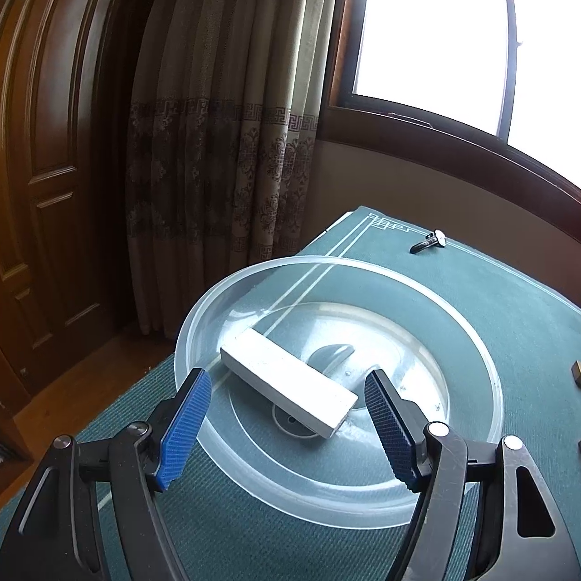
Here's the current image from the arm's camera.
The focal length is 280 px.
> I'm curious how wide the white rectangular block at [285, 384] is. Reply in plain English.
In reality, the white rectangular block at [285, 384] is 3.2 centimeters wide.
